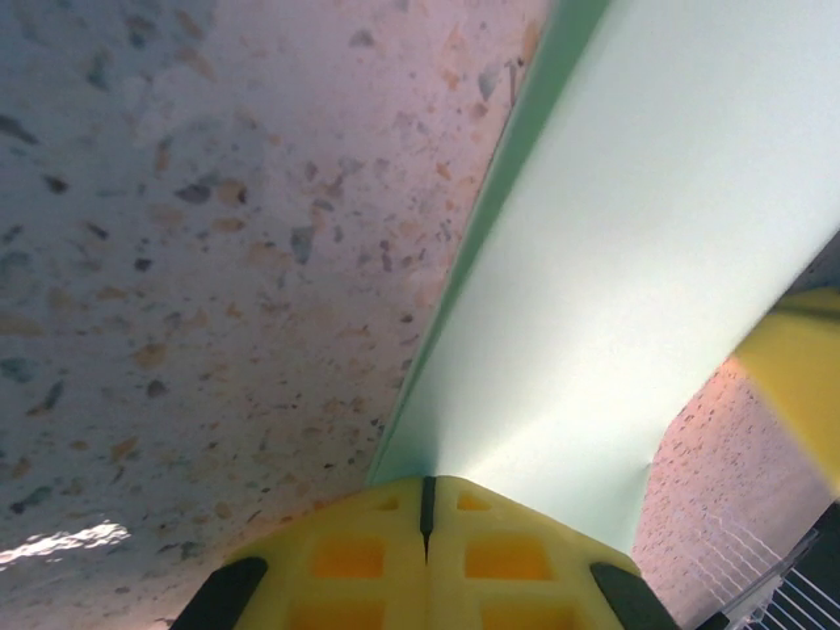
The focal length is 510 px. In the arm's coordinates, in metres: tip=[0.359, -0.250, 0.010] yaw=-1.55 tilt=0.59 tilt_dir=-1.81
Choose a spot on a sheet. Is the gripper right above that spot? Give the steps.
Sheet: pixel (630, 263)
Spot straight below the gripper: (420, 493)
Offset right in the picture ≈ 0.042 m
Offset up in the picture ≈ 0.037 m
Picture right, in the arm's axes = (cos(yaw), sin(yaw)) = (cos(-1.55), sin(-1.55)) = (0.021, -1.000)
Picture up, in the arm's axes = (-sin(yaw), cos(yaw)) = (1.000, 0.021)
Move = offset right × picture right + offset up × picture up = 0.042 × (0.021, -1.000) + 0.037 × (1.000, 0.021) = (0.038, -0.041) m
New position = tip + move = (0.359, -0.250) + (0.038, -0.041) = (0.397, -0.291) m
Distance to move = √(0.038² + (-0.041)²) = 0.056 m
Lined up (within 0.02 m)? 0.056 ≥ 0.02, so no
